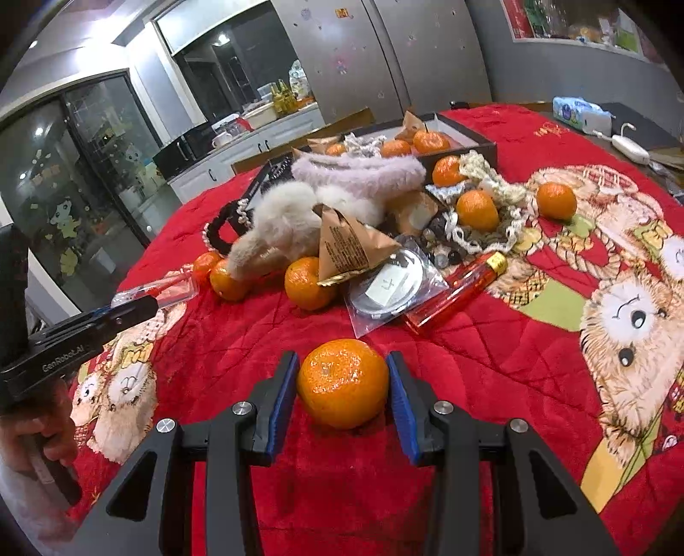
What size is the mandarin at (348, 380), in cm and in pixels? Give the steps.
True size ≈ 3.8 cm
Edge pixels: (304, 406), (384, 360)
Size in the image = √((384 - 304)² + (406 - 360)²) = 92 px
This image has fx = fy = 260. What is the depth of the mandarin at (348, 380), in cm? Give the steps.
Depth = focal length · true size / size in the image = 260 · 3.8 / 92 = 10.7 cm
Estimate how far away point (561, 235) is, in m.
0.15
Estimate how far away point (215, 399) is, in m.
0.16
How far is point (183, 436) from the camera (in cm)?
6.4
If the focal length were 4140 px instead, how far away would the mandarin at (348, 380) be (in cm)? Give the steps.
Depth = focal length · true size / size in the image = 4140 · 3.8 / 92 = 171.0 cm
